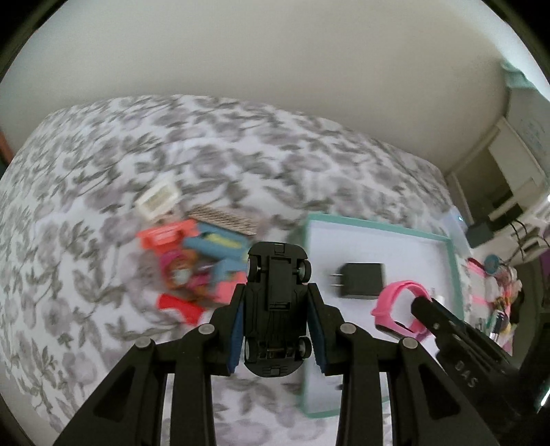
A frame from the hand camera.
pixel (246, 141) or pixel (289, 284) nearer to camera pixel (289, 284)
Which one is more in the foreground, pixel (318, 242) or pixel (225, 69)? pixel (318, 242)
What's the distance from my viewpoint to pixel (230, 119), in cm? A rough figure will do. 34
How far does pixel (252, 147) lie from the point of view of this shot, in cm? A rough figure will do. 32
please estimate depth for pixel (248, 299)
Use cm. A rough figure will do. 10
